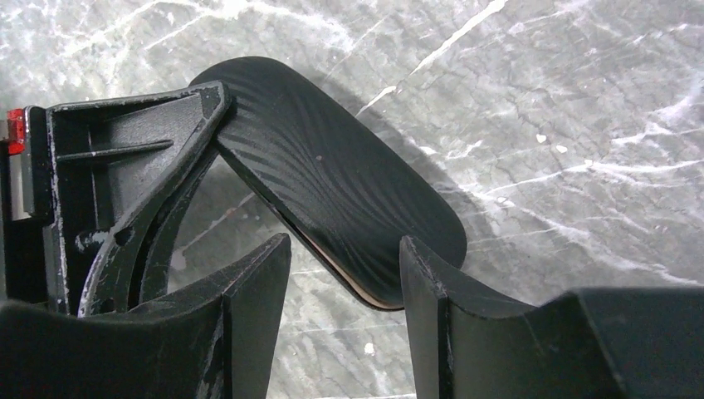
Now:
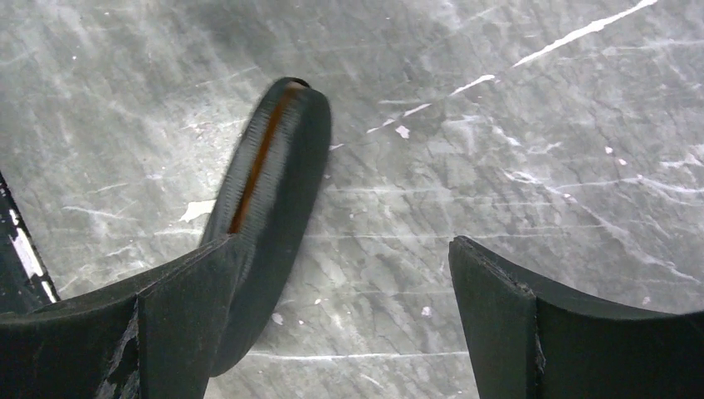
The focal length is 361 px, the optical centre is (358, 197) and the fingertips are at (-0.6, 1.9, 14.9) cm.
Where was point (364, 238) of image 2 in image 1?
[298, 274]
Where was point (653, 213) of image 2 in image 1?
[618, 204]
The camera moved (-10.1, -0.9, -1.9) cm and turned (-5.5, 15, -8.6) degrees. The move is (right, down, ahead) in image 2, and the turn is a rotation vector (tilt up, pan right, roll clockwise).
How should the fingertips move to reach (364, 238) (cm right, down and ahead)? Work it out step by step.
In image 1: (298, 274)
Lens distortion: small
Corrected for the turn = (298, 274) rotated by (5.5, -15, 8.6) degrees = (187, 225)
Disparity in x = 187 − 364 = -177 px
Pixels from centre = 187 − 358 = -171 px
Depth = (focal length × move right − pixels from centre × move ahead) / disparity = (361 × (-10.1) − (-171) × (-1.9)) / (-177) = (-3646.1 − 324.9) / (-177) = -3971 / (-177) = 22.4 cm
Right of the camera = (x − centre x) × depth / focal length = (364 − 358) × 22.4 / 361 = 0.4 cm
Down from the camera = (y − centre y) × depth / focal length = (238 − 197) × 22.4 / 361 = 2.5 cm
From the fingertips = (right, down, depth) − fingertips = (0.4, 2.5, 22.4) − (-0.6, 1.9, 14.9) = (1.0, 0.6, 7.5) cm
Between the fingers? no
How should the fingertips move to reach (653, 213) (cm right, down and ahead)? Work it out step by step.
In image 1: (618, 204)
Lens distortion: small
Corrected for the turn = (618, 204) rotated by (5.5, -15, 8.6) degrees = (494, 198)
Disparity in x = 494 − 653 = -159 px
Pixels from centre = 494 − 358 = 136 px
Depth = (focal length × move right − pixels from centre × move ahead) / disparity = (361 × (-10.1) − 136 × (-1.9)) / (-159) = (-3646.1 − (-258.4)) / (-159) = -3387.7 / (-159) = 21.3 cm
Right of the camera ≈ 17.7 cm
Down from the camera ≈ 0.9 cm
From the fingertips = (right, down, depth) − fingertips = (17.7, 0.9, 21.3) − (-0.6, 1.9, 14.9) = (18.3, -1.0, 6.4) cm
Between the fingers? no
